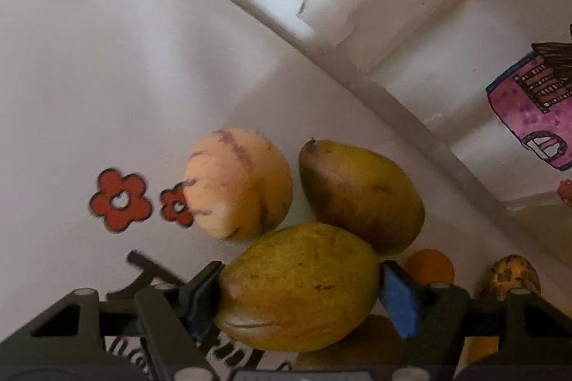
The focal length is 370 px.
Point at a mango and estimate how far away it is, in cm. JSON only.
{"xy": [305, 283], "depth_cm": 12.5}
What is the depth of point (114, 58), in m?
0.177
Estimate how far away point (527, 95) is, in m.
0.167
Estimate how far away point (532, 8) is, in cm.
13.2
